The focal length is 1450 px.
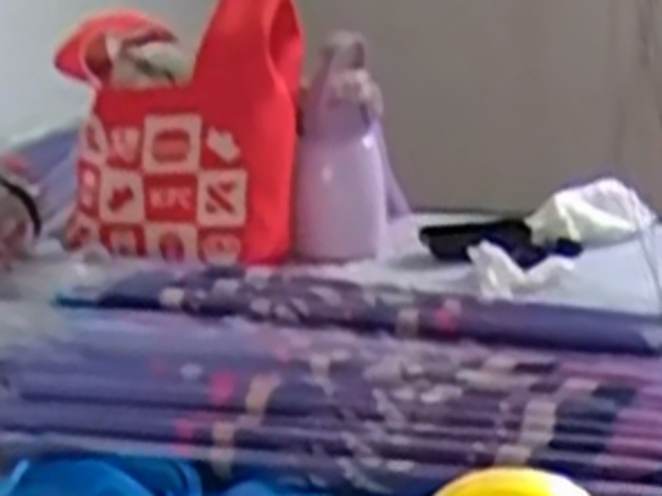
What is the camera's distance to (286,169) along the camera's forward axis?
60.34 inches

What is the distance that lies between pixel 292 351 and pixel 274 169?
46.2cm

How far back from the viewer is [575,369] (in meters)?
1.024

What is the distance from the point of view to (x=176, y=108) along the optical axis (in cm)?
143.9

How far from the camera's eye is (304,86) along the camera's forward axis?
1569 mm

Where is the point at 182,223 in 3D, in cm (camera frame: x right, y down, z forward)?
(-15.2, -2.5, 148.5)

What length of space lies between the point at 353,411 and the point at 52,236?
699 mm

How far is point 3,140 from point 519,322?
93.5 centimetres

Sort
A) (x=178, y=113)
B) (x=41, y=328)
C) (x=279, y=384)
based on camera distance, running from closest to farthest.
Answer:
(x=279, y=384)
(x=41, y=328)
(x=178, y=113)

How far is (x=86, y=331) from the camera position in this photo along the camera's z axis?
1127 mm

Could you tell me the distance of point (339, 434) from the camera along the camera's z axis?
0.958 metres

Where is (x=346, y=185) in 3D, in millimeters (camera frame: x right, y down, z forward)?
(17, -68, 1591)

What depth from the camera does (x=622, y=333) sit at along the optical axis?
1124mm

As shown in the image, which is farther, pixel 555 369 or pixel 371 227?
pixel 371 227

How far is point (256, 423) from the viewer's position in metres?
0.981

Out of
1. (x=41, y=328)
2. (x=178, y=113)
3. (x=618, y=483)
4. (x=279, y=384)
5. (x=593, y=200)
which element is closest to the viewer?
(x=618, y=483)

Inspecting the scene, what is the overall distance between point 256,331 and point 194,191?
1.234ft

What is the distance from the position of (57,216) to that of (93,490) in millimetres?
787

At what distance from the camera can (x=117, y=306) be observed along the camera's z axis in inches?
46.86

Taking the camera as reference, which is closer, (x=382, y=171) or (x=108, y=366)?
(x=108, y=366)

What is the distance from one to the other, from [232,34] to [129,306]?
0.431 m

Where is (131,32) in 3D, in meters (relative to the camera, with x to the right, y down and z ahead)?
(-0.221, -0.238, 1.607)
